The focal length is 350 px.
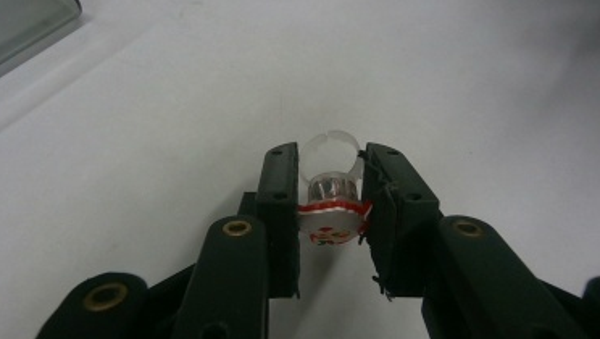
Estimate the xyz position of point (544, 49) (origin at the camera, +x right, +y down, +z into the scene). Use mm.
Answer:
(118, -58, 167)

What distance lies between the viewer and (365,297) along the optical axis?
0.386 feet

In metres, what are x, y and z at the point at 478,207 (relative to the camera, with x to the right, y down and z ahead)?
(0.067, 0.014, 0.133)

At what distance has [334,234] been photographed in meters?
0.09

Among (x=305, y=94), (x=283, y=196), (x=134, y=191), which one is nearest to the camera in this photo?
(x=283, y=196)

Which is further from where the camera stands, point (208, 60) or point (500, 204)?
point (208, 60)

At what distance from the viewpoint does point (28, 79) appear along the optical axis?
0.14m

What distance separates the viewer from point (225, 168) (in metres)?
0.13

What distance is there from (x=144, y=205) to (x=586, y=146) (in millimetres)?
179

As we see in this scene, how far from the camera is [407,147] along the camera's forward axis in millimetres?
142

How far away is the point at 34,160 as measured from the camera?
13.1 cm

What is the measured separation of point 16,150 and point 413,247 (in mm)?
147

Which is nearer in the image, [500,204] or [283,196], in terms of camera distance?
[283,196]

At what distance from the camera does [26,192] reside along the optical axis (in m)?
0.13

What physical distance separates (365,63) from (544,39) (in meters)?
0.09

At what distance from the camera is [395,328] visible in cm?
11.4

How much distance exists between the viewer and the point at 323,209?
8.4 centimetres

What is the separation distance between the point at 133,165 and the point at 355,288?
9.3 cm

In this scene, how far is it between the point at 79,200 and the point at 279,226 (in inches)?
3.53

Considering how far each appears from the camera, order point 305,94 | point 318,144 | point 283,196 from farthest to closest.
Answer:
point 305,94 > point 318,144 > point 283,196

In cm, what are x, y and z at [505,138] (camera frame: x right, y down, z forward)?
(8.6, -1.3, 14.6)

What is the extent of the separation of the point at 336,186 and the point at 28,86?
140 millimetres

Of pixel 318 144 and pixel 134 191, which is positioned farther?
pixel 134 191
